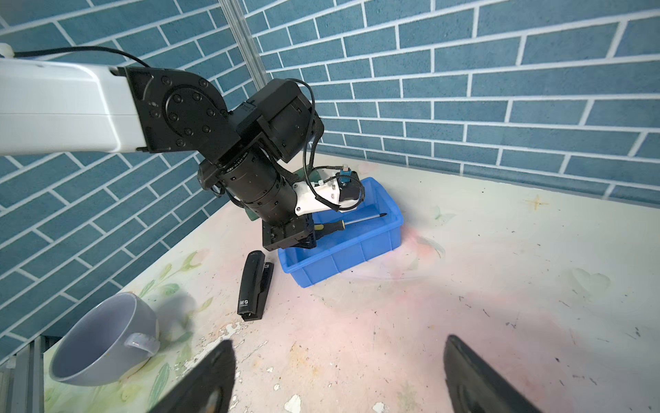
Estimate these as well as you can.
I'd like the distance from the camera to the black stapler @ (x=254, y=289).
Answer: 37.2 cm
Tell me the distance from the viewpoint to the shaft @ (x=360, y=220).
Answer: 41.8 cm
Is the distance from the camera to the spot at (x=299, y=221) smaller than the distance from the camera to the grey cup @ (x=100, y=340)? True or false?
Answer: true
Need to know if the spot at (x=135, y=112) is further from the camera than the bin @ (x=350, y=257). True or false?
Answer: false
